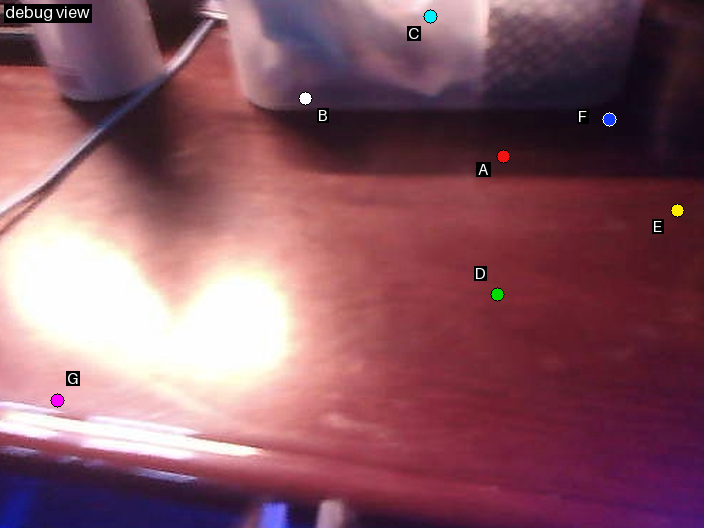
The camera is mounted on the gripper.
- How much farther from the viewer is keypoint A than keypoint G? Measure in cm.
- about 9.2 centimetres
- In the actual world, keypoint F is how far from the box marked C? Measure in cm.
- about 10.9 centimetres
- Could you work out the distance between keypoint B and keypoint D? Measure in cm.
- about 17.3 centimetres
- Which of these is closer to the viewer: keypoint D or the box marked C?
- keypoint D
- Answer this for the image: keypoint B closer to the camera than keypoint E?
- no
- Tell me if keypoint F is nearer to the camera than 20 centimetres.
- no
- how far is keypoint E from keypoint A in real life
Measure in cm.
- about 8.3 centimetres
